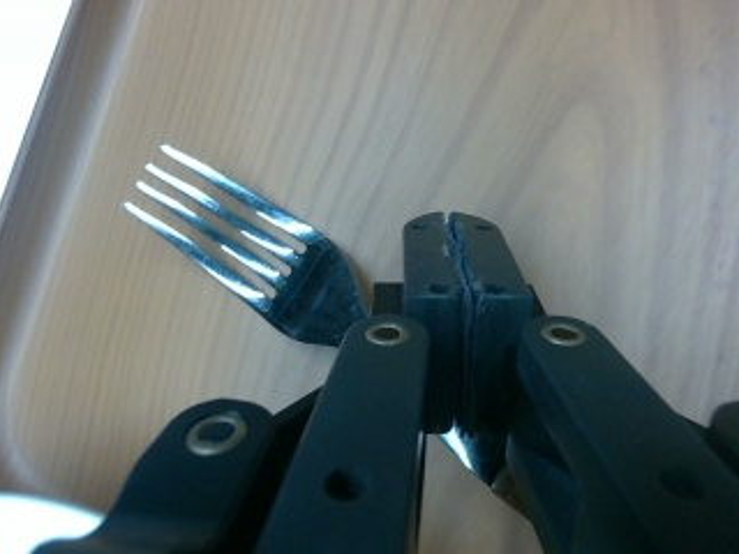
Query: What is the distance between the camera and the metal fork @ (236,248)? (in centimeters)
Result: 13.1
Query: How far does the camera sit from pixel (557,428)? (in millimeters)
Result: 62
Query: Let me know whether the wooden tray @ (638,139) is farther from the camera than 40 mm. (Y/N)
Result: Y
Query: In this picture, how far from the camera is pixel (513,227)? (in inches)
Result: 4.3
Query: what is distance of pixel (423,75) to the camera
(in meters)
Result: 0.122
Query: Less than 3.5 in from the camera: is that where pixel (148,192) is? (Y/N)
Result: N
